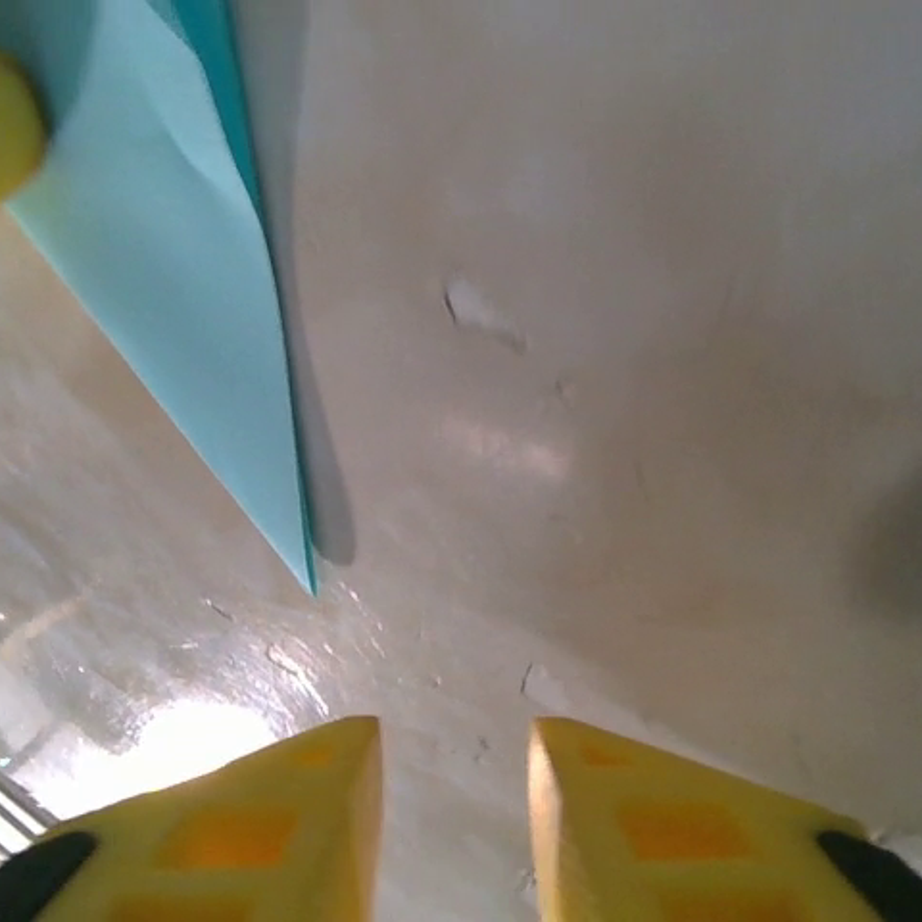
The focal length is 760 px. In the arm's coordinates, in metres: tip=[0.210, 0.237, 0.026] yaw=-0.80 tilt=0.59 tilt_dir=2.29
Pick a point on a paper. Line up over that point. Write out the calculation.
Paper: at (141, 202)
Going straight down, the gripper lands at: (528, 672)
Offset right in the image ≈ -0.069 m
Offset up in the image ≈ 0.061 m
Image right, in the arm's axes = (cos(yaw), sin(yaw)) = (cos(-0.80), sin(-0.80)) = (0.697, -0.717)
Image up, in the arm's axes = (-sin(yaw), cos(yaw)) = (0.717, 0.697)
Move = offset right · image right + offset up · image up = -0.069 · (0.697, -0.717) + 0.061 · (0.717, 0.697) = (-0.004, 0.092) m
New position = tip + move = (0.210, 0.237) + (-0.004, 0.092) = (0.206, 0.329) m
Length of the move = √((-0.004)² + 0.092²) = 0.092 m
Lined up before moving (within 0.02 m)? 0.092 ≥ 0.02, so no
